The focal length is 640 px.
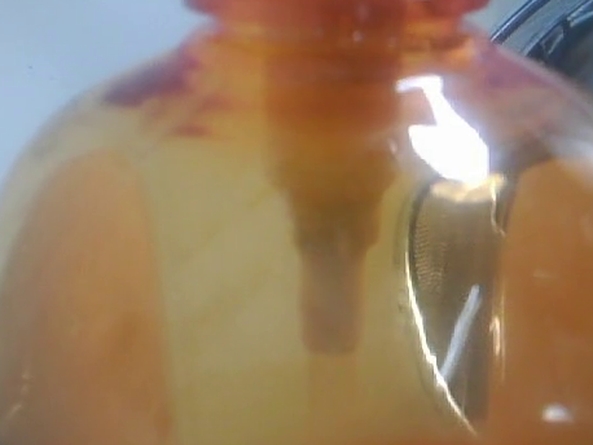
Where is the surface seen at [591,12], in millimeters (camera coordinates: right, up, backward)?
(97, 69, -202)

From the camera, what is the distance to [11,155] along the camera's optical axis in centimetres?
44.7

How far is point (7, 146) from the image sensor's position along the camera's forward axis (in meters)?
0.444

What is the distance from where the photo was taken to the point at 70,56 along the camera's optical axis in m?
0.444

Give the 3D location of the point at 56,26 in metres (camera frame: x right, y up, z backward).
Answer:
(-0.163, 0.133, -0.431)

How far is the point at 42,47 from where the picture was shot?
1.413 feet

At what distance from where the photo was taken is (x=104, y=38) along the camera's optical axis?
45.3 cm

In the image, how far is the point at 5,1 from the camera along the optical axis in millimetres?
408

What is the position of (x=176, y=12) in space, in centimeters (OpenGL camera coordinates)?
(-9.1, 16.0, -47.8)

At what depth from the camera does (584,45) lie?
20.6 cm

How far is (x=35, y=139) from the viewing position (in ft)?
1.484

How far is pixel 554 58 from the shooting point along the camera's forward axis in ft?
0.696
